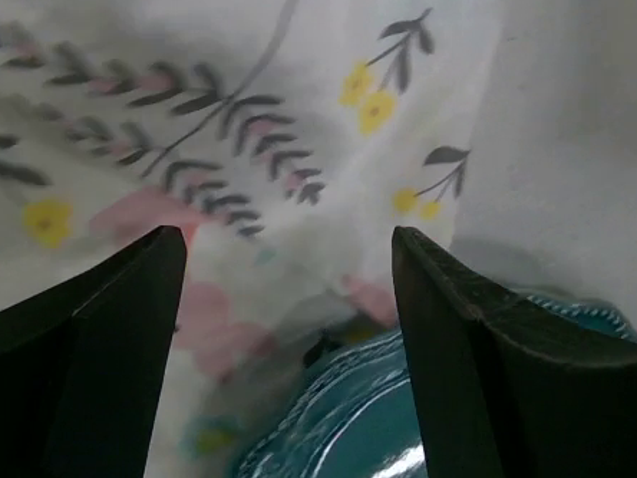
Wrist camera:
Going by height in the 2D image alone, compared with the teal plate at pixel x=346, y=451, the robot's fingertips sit higher.
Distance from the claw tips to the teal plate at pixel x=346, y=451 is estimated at 4in.
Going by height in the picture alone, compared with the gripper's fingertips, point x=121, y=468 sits lower.
